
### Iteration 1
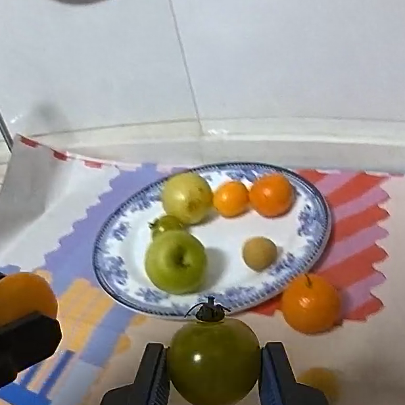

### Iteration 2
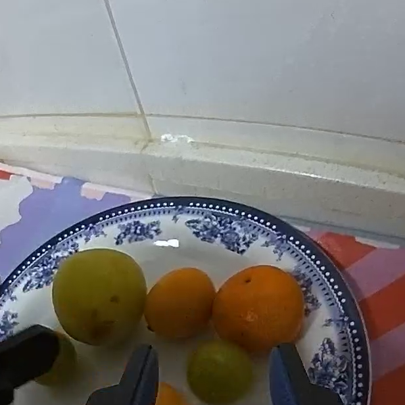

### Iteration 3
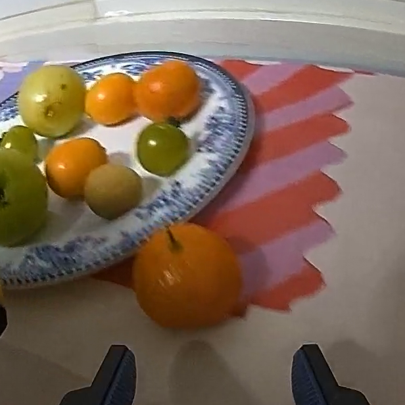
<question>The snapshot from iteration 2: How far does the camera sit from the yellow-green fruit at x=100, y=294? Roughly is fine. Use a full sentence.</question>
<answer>The camera sees the yellow-green fruit at x=100, y=294 at a depth of 7 inches.</answer>
